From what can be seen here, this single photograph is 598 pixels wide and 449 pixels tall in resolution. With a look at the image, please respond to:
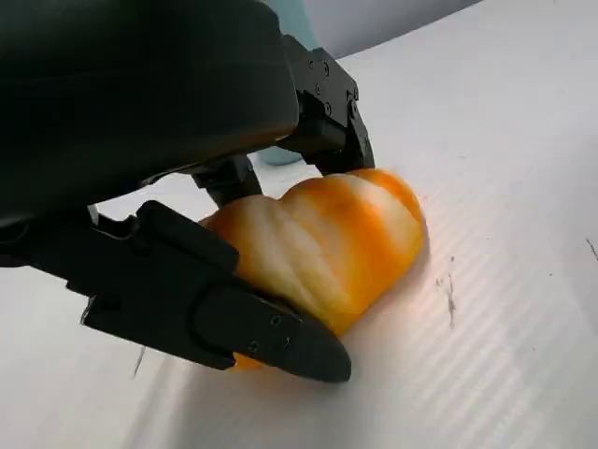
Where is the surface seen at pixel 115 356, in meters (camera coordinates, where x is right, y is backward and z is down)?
(-0.098, -0.189, 0.068)

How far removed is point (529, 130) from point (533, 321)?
0.097 m

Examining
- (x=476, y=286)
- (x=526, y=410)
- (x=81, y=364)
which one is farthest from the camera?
(x=81, y=364)

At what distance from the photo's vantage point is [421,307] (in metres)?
0.127

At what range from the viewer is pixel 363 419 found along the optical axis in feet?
0.363

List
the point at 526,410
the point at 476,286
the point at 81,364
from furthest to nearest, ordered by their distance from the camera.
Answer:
1. the point at 81,364
2. the point at 476,286
3. the point at 526,410

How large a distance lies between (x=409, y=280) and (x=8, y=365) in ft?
0.862

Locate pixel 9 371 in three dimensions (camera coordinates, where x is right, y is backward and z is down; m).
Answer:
(-0.186, -0.230, 0.093)

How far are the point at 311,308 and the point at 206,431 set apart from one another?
66 mm

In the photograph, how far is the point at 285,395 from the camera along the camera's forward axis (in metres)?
0.128

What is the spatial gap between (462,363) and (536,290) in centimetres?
3.3

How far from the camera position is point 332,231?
122 millimetres

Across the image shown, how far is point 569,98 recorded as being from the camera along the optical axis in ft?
0.546

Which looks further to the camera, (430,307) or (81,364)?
(81,364)

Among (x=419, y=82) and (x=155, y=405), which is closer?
(x=155, y=405)

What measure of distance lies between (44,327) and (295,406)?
216 mm

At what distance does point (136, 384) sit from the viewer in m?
0.167

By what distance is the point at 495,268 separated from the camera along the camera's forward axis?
0.124 metres

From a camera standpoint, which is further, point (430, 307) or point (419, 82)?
point (419, 82)

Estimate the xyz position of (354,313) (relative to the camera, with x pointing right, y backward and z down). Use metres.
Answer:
(0.017, -0.122, 0.029)

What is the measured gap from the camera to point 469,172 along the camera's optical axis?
6.38 inches

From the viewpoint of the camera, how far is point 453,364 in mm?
109

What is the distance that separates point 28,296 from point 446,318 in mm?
331
